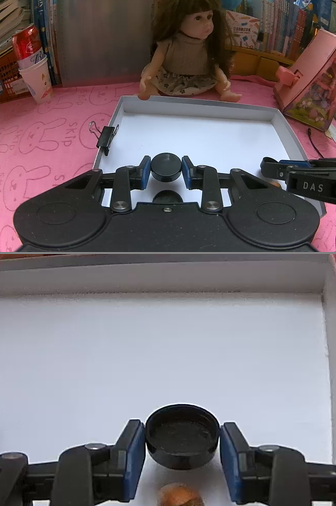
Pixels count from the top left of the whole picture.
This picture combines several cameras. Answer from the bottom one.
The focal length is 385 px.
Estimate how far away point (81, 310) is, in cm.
27.0
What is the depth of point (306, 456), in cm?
17.4
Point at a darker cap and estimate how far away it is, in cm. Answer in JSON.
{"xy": [182, 437], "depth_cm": 15.4}
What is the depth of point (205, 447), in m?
0.148
